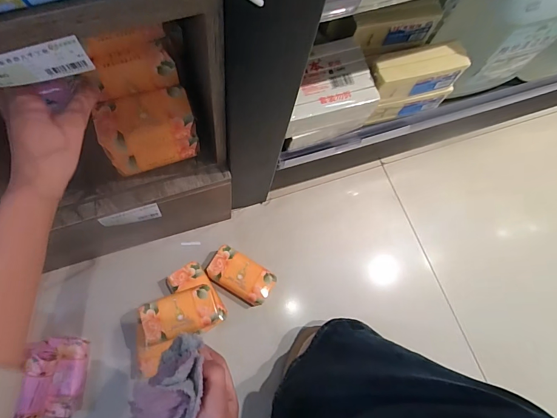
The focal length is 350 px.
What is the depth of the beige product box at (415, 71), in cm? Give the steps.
Edges: (375, 82), (470, 61)
Physical span ≈ 14.6 cm
Span in pixels = √((470 − 375)² + (82 − 61)²) = 97 px
Depth = focal length × physical span / span in pixels = 350 × 14.6 / 97 = 52.7 cm
